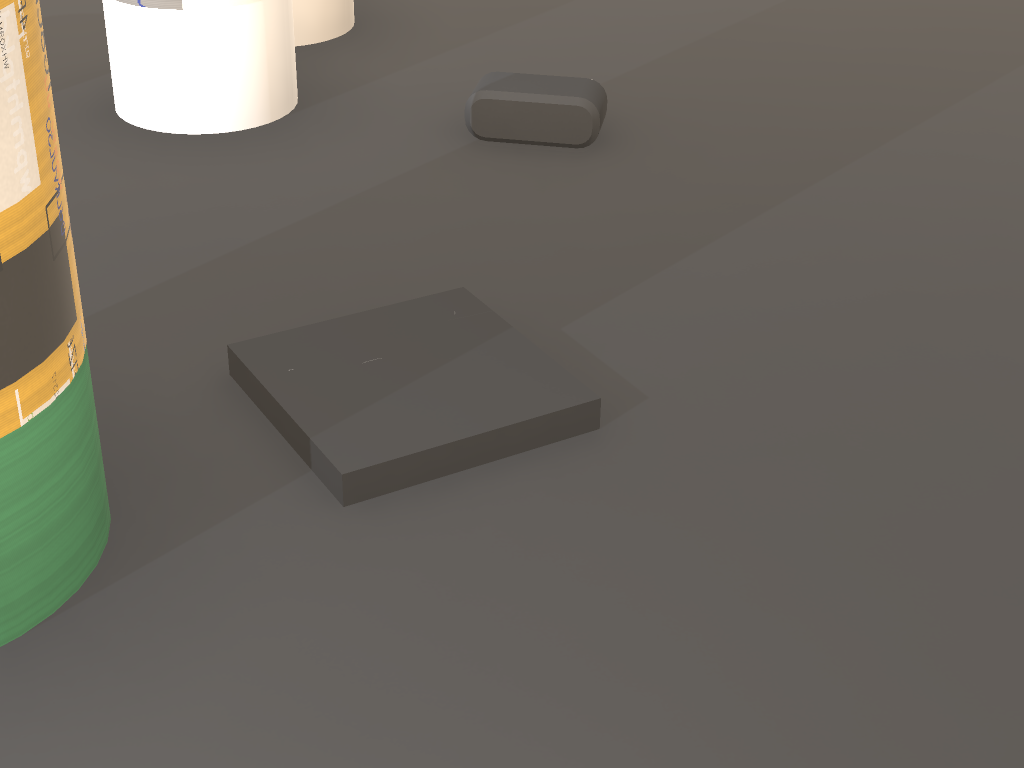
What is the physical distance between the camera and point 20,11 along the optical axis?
0.243 metres

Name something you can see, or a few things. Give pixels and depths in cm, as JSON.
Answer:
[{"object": "charger", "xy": [536, 109], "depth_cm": 47.9}]

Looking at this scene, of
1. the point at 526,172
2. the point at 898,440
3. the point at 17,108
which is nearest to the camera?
the point at 17,108

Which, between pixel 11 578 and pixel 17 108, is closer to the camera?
pixel 17 108

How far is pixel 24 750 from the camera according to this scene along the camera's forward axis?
9.89 inches

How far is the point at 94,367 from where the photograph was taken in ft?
1.182

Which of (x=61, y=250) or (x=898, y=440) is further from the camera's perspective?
(x=898, y=440)

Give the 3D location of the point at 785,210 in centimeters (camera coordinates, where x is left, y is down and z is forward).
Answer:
(-7.9, -5.0, 44.5)

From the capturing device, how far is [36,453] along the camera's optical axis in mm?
267

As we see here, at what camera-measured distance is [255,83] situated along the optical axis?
1.608ft

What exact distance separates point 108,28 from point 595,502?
26.4cm

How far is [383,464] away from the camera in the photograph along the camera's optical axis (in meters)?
0.313

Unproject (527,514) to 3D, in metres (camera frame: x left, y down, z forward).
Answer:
(-0.003, 0.026, 0.311)

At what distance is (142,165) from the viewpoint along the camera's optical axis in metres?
0.467

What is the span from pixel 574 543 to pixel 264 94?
246mm

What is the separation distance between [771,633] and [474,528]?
63 mm

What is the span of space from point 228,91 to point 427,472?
212 mm

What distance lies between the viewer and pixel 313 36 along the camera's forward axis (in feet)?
1.872
